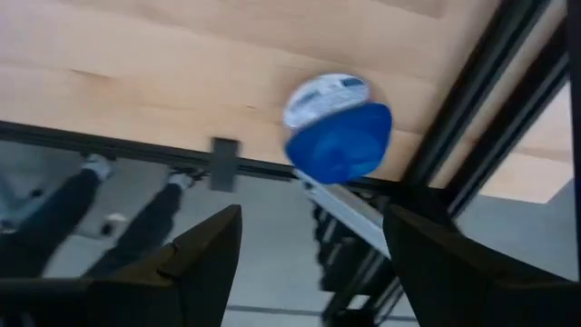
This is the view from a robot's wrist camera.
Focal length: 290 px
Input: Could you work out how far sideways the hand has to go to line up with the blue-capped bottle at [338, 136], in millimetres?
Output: right 18
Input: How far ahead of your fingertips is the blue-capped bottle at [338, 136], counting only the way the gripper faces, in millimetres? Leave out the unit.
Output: 70
